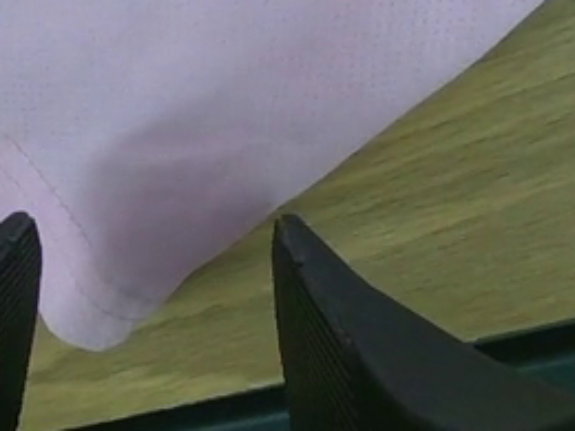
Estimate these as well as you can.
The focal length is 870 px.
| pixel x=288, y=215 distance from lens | 15.9cm |
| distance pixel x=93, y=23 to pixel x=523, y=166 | 8.3cm |
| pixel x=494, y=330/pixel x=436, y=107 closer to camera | pixel x=436, y=107 |
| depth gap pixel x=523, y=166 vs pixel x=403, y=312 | 6.1cm |
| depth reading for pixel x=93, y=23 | 15.4cm |
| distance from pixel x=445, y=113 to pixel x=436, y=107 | 0.2cm |
